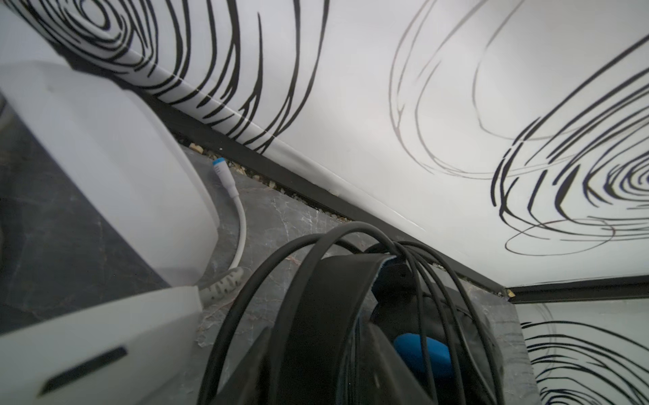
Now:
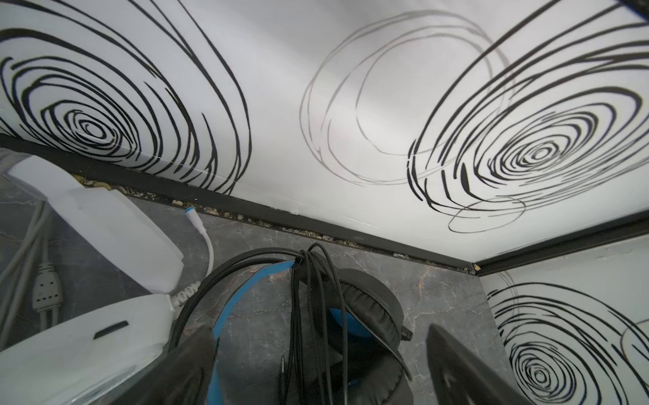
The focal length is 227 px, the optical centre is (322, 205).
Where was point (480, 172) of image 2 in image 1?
[591, 182]
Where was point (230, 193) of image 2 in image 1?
[263, 152]
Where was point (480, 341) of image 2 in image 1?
[517, 381]
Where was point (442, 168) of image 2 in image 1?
[547, 167]
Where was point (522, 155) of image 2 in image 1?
out of view
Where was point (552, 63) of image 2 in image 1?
out of view
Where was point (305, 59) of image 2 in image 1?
out of view
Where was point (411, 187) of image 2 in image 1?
[492, 185]
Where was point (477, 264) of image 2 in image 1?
[511, 290]
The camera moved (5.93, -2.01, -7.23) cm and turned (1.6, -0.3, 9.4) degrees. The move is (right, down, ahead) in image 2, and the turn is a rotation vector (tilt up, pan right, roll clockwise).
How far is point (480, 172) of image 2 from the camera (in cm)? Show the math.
Same point in image 1: (591, 182)
Lens distortion: small
Without the rotation = (591, 182) rotated by (-1.6, 0.3, -9.4) degrees = (586, 145)
Disparity in x = 586 - 480 = 106 px
Pixels from centre = 586 - 322 = 264 px
Depth = (focal length * move right - pixels from centre * move ahead) / disparity = (227 * 5.93 - 264 * (-7.23)) / 106 = (1346.11 - (-1908.72)) / 106 = 3254.83 / 106 = 30.7 cm
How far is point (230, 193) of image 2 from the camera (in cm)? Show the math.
Same point in image 1: (263, 152)
Lens distortion: small
Without the rotation = (263, 152) rotated by (-1.6, 0.3, -9.4) degrees = (257, 169)
Disparity in x = 257 - 230 = 27 px
Pixels from centre = 257 - 322 = -65 px
Depth = (focal length * move right - pixels from centre * move ahead) / disparity = (227 * 5.93 - (-65) * (-7.23)) / 27 = (1346.11 - 469.95) / 27 = 876.16 / 27 = 32.5 cm
